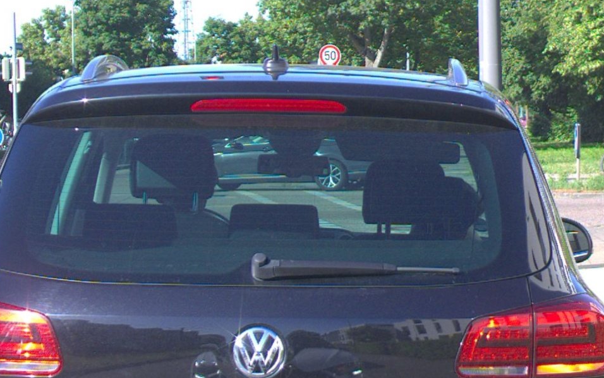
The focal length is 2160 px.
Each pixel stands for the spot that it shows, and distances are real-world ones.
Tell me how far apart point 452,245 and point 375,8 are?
62.0 m

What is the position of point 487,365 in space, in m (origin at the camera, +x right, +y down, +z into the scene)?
(0.41, 0.39, 4.79)

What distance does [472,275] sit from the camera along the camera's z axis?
471cm

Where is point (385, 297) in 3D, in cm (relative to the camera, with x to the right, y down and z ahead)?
(18, 23, 470)

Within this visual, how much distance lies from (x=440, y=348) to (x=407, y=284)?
0.16m

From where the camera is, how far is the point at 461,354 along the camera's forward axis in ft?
15.1

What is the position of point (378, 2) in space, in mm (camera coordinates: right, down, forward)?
(2401, -5811, 67713)

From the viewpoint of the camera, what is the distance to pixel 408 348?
4.67 meters

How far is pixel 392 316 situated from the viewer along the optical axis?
185 inches

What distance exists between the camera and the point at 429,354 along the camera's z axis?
15.2 feet

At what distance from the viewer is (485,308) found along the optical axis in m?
4.83

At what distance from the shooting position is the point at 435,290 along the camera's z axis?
15.6 ft

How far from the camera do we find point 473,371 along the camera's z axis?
4.68 m

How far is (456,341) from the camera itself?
185 inches
